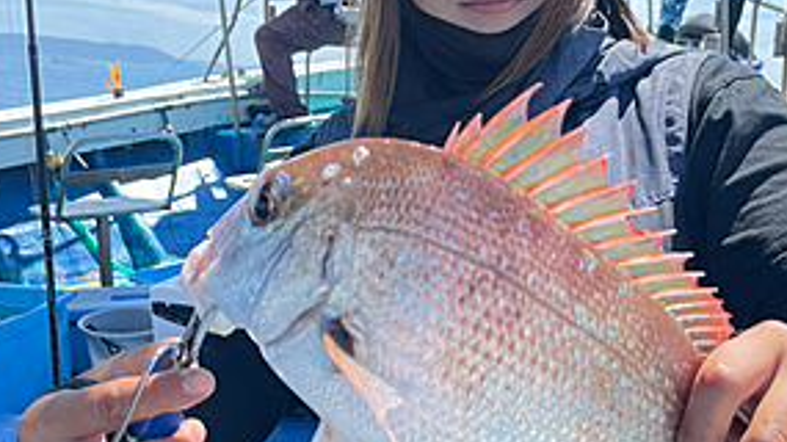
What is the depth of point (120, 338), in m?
2.996
